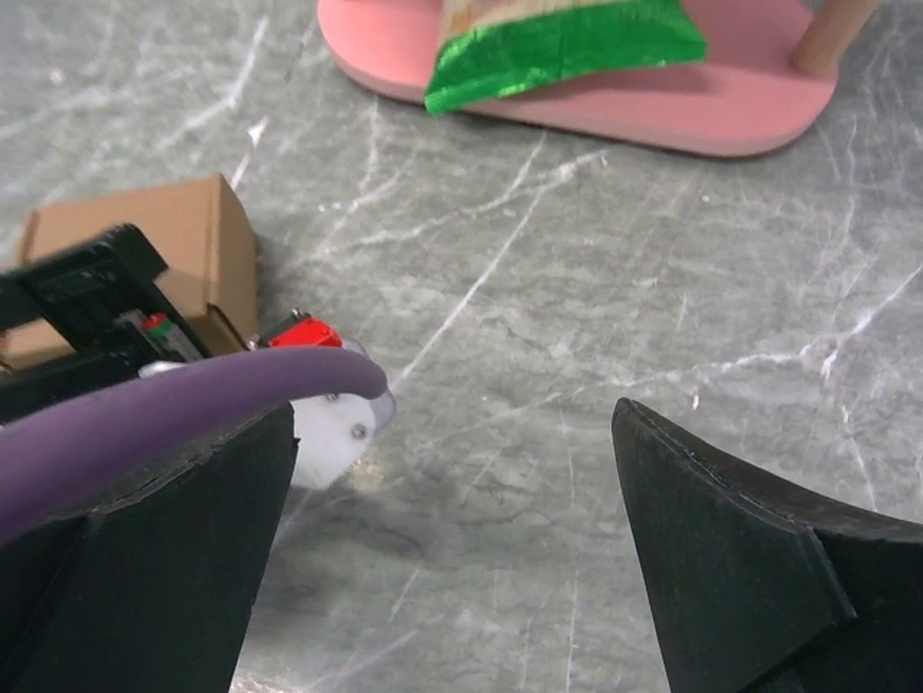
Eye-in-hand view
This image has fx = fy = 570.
how far forward along the gripper's axis is the box near (x=193, y=220) relative to the finger tips
Tell me briefly.
17.5 cm or so.
Please check if the fingers are aligned to the green packet near (x=501, y=46) within 2 cm. Write 1 for yes and 0 for no.
0
Is the box near (x=193, y=220) positioned to the left or right of the gripper in this frame? Tell me briefly.
Looks like left.
How far is the green packet near (x=501, y=46) beyond where the jaws currently end, along the gripper axis? Tell me briefly.
30.0 cm in the pointing direction.
